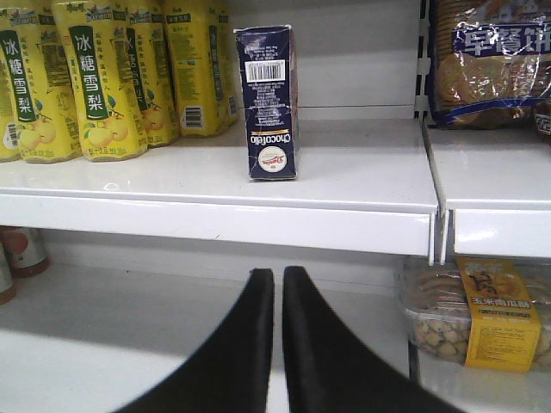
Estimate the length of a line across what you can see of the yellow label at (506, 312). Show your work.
True size ≈ 7.4 cm
Opposite edges: (472, 316), (535, 310)
Size in pixels = √((535 - 472)² + (316 - 310)²) = 63 px
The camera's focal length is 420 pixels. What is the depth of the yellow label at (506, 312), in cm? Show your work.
Depth = focal length · true size / size in pixels = 420 · 7.4 / 63 = 49.3 cm
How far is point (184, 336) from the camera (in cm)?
65.6
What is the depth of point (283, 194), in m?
0.333
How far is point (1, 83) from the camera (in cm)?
47.3
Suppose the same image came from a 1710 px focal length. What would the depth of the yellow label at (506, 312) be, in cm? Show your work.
Depth = focal length · true size / size in pixels = 1710 · 7.4 / 63 = 200.9 cm
